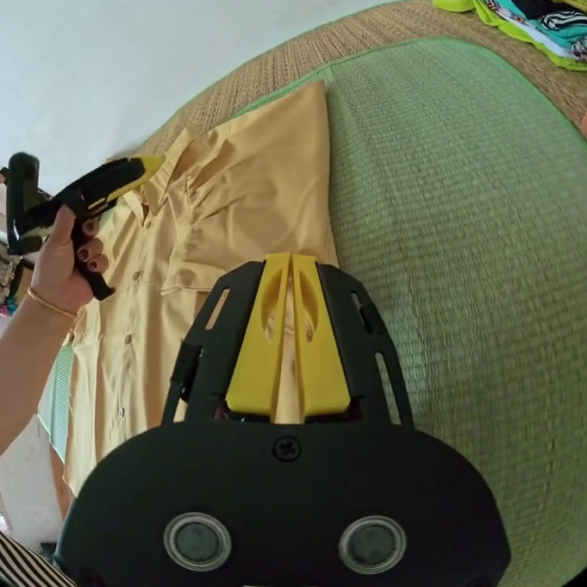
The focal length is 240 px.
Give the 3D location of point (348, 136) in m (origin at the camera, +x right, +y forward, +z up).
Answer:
(0.064, 0.230, 0.174)

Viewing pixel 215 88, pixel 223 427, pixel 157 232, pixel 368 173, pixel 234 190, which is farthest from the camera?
pixel 215 88

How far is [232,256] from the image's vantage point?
24.8 centimetres

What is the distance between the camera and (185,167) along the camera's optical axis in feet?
1.261

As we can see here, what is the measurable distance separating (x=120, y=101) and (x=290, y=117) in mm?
765

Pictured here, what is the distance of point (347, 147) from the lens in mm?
226

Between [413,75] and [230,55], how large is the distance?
578 millimetres

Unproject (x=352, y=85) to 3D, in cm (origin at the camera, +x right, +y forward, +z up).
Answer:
(8.5, 25.0, 28.6)

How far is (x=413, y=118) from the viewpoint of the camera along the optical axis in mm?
196

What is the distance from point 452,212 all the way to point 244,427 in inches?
7.84

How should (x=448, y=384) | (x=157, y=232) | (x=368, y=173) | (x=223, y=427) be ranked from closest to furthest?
(x=223, y=427) < (x=448, y=384) < (x=368, y=173) < (x=157, y=232)

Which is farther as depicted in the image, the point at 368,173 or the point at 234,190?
the point at 234,190

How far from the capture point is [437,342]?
14.6 centimetres

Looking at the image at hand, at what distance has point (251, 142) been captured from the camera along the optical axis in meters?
0.293

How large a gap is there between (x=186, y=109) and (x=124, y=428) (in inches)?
32.95

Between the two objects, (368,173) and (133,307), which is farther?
(133,307)

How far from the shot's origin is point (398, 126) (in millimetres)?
202

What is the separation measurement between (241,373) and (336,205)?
7.38 inches

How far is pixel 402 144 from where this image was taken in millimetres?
195

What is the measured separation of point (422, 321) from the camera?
0.154 meters

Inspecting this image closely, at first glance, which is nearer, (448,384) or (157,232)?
(448,384)

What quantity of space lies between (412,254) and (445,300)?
0.140 feet

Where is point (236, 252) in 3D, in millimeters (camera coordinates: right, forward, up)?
(-60, 245, 43)
